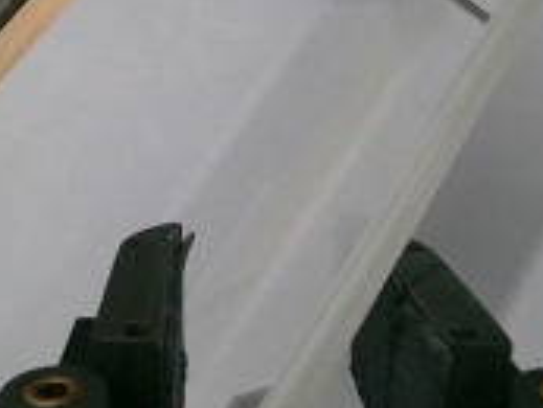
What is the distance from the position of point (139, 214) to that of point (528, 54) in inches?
8.23

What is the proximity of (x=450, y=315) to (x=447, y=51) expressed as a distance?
0.30 metres

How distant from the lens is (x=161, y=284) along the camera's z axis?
0.09m

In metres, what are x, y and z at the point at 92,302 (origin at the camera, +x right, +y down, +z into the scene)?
(-0.088, 0.048, 0.324)

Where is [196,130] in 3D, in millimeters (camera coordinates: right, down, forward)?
(-42, -40, 371)

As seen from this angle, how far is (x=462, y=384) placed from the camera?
0.08 metres

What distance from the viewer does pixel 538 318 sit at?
0.924 feet

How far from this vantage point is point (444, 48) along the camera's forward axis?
367 millimetres

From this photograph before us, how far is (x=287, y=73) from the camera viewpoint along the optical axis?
0.38 m

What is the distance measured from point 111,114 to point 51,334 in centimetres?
13.6

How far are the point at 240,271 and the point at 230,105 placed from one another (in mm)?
103

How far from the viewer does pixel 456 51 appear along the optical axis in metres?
0.36

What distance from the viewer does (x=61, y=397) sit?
70 millimetres

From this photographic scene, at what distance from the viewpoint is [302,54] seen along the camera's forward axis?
385 millimetres

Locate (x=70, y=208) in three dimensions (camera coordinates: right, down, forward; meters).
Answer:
(-0.109, 0.003, 0.359)

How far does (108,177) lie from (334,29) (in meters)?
0.15

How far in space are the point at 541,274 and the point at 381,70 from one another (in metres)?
0.14

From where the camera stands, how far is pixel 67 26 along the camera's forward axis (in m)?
0.44
